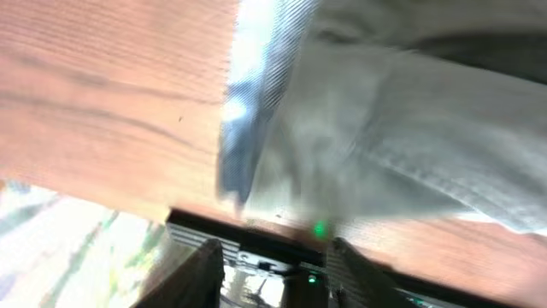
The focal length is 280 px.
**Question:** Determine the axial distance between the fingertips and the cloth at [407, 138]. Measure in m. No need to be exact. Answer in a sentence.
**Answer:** The forward distance from the fingertips along the gripper's axis to the cloth at [407, 138] is 0.12 m.

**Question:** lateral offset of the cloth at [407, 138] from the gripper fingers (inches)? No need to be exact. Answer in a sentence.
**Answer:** Laterally, the cloth at [407, 138] lies away from the gripper tips by 4 in to the right.

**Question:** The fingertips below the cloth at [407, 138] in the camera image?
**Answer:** Yes.

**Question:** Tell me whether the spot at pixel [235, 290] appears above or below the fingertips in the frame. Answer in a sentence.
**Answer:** The spot at pixel [235, 290] appears below the fingertips in the frame.

